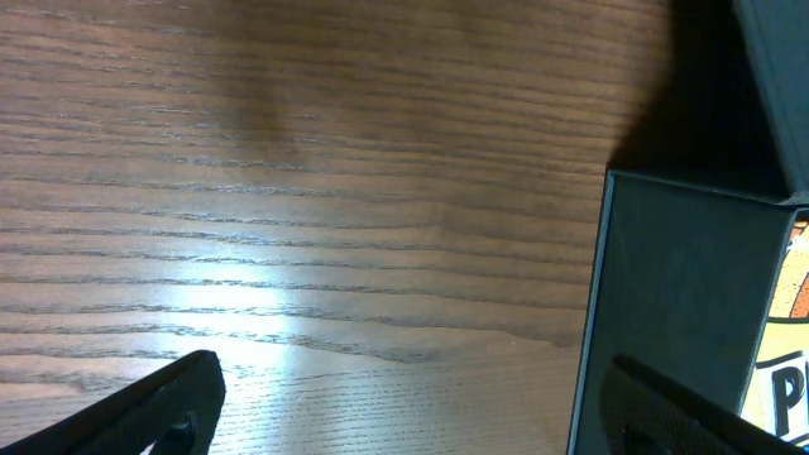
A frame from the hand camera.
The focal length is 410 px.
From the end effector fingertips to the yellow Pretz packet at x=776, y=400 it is 0.147 m.
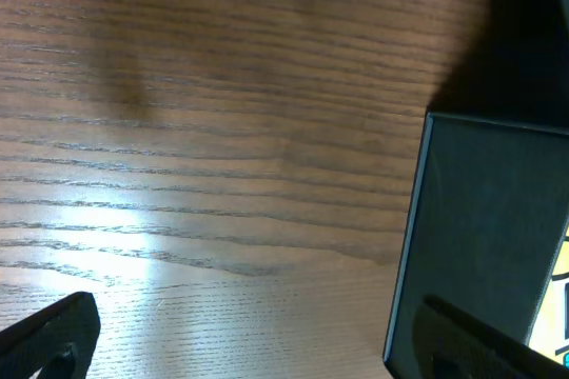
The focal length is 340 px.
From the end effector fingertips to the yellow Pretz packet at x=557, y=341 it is 0.148 m.
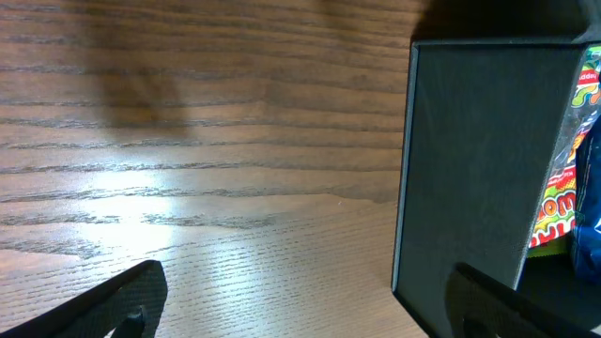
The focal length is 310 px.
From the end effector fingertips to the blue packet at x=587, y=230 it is 0.260 m.
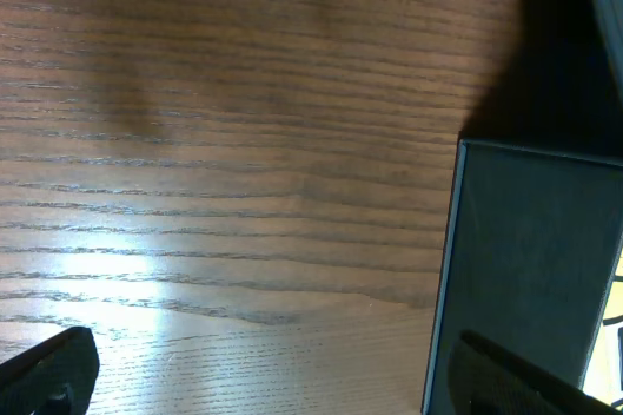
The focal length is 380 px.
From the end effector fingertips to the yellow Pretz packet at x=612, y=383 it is 0.148 m.
